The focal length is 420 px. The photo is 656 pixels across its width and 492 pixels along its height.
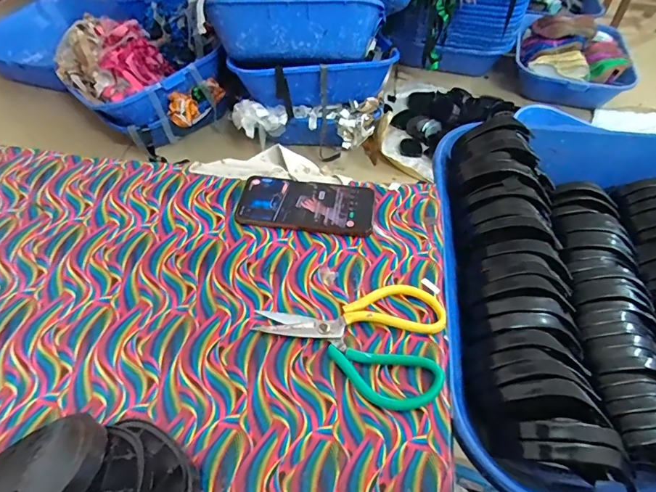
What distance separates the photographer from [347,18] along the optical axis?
52.96 inches

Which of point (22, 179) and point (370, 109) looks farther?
point (370, 109)

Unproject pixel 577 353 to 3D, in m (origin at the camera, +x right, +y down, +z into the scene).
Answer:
(0.297, 0.129, 0.479)

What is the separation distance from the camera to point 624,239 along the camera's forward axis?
65.1 centimetres

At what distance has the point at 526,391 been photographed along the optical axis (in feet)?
1.358

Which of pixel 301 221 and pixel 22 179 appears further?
pixel 22 179

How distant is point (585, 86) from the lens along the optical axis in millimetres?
1796

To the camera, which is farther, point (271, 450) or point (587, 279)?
point (587, 279)

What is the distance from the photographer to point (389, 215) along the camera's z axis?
52.0 cm

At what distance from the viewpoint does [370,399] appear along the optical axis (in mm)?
376

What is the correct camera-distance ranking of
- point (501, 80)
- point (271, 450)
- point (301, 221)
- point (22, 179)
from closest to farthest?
point (271, 450)
point (301, 221)
point (22, 179)
point (501, 80)

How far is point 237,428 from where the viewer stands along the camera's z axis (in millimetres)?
366

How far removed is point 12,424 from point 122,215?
24.0 cm

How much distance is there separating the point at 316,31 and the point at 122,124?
741mm

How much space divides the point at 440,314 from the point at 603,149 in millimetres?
536

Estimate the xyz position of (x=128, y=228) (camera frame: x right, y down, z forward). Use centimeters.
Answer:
(-23.2, -2.0, 51.2)

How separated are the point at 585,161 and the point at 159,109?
4.495 feet

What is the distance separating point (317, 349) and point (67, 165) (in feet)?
1.423

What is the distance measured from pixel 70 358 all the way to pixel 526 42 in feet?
7.665

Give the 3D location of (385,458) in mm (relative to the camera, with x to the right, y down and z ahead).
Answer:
(49, 177, 347)

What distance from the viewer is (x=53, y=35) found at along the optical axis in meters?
2.341

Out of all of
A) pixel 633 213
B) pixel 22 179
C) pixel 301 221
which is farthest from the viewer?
pixel 633 213

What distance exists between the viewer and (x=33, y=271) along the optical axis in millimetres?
479
